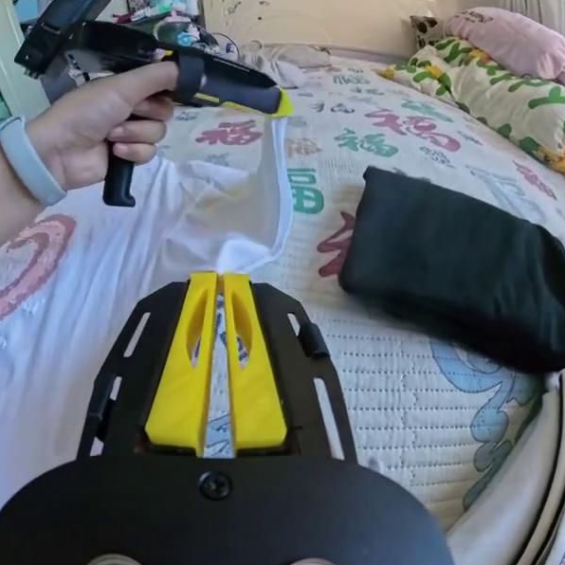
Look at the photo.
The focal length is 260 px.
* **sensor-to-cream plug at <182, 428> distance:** not in frame
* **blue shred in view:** 0
